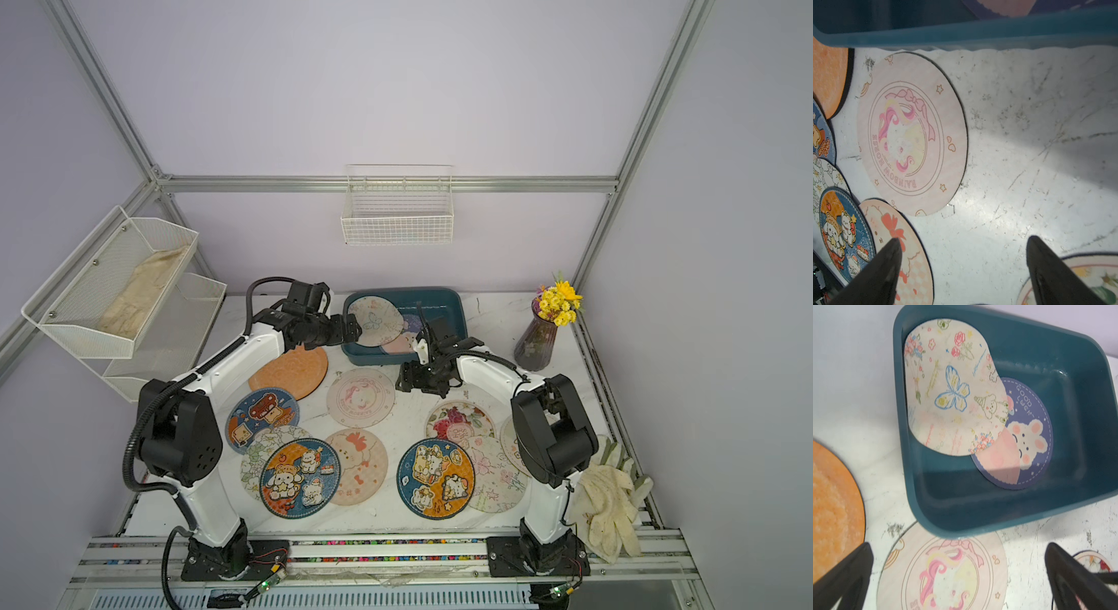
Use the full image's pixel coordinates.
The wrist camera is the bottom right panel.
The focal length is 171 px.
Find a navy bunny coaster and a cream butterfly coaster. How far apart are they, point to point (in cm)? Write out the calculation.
Navy bunny coaster: at (1027, 437), depth ≈ 29.2 cm
Cream butterfly coaster: at (951, 392), depth ≈ 23.6 cm
Gap across the image ≈ 13.6 cm
Depth gap = 29.2 - 23.6 = 5.6 cm
Distance = √(gap across the image² + depth gap²) = √(13.6² + 5.6²) = 14.7 cm
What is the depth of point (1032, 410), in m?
0.306
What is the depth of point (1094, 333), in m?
0.383
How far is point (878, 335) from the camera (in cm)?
24.1
